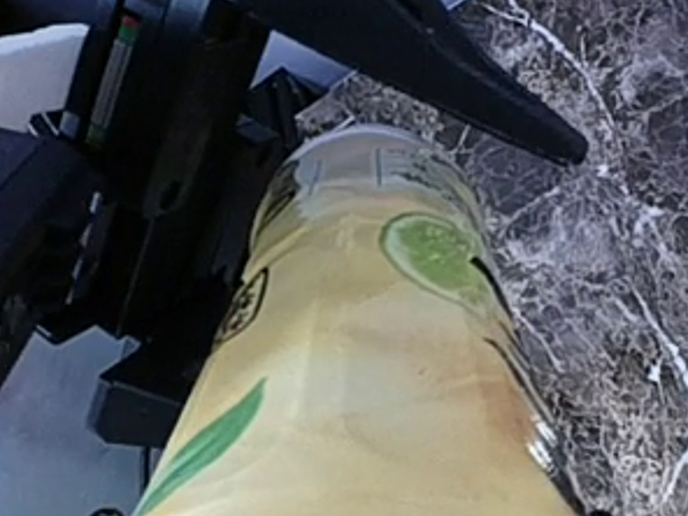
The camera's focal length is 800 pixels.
Q: Under 300 millimetres from the camera, pixel [563, 19]? Return JSON.
A: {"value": false}
Q: Under 240 millimetres from the camera, pixel [605, 122]? Return JSON.
A: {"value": false}
Q: Under 60 millimetres from the camera, pixel [463, 414]? Return JSON.
A: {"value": false}
Q: Under 360 millimetres from the camera, pixel [131, 40]? Return JSON.
A: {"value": true}
Q: Under 300 millimetres from the camera, pixel [335, 119]? Return JSON.
A: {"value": false}
Q: Under 92 millimetres from the camera, pixel [61, 117]? Return JSON.
A: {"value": false}
Q: distance camera pixel [166, 307]
Give it in millimetres. Return JSON.
A: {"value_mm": 206}
Q: How distant is pixel [61, 117] from pixel [563, 19] (millimetres)? Return JSON.
A: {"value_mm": 407}
